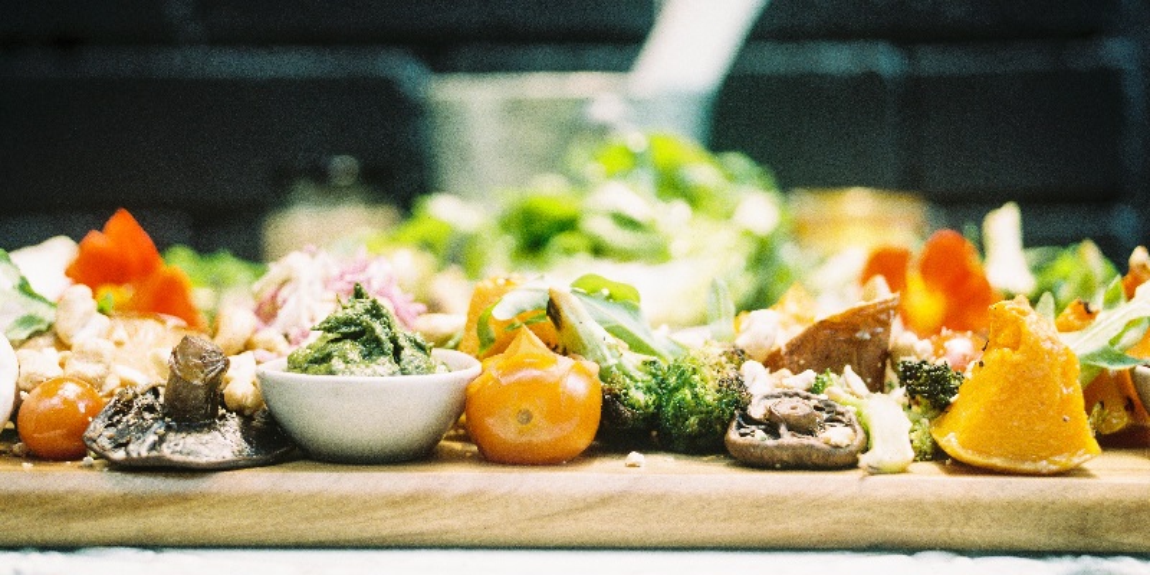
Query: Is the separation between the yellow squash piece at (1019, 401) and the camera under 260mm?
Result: no
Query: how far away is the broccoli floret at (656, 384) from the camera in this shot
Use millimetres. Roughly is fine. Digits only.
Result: 497
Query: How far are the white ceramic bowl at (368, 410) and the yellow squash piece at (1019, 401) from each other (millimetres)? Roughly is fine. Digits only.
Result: 214
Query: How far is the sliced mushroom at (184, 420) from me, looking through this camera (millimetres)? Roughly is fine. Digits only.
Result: 471
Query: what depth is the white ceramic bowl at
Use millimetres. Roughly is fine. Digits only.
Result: 466
